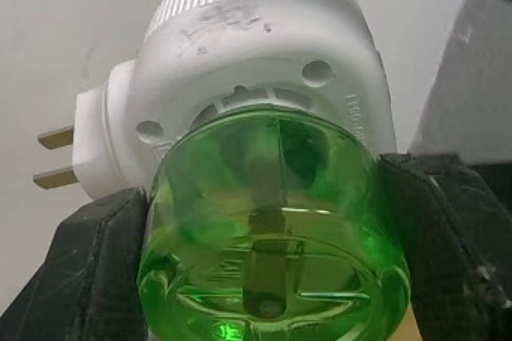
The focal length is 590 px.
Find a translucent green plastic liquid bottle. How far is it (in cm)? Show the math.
Pixel: (273, 272)
Endpoints: (139, 284), (387, 209)
Size in pixels = √((387 - 139)² + (284 - 209)²) = 259 px
True size ≈ 4.0 cm
Depth = focal length · true size / size in pixels = 590 · 4.0 / 259 = 9.1 cm
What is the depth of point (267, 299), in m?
0.089
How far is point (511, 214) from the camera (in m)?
0.074
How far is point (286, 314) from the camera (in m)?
0.090
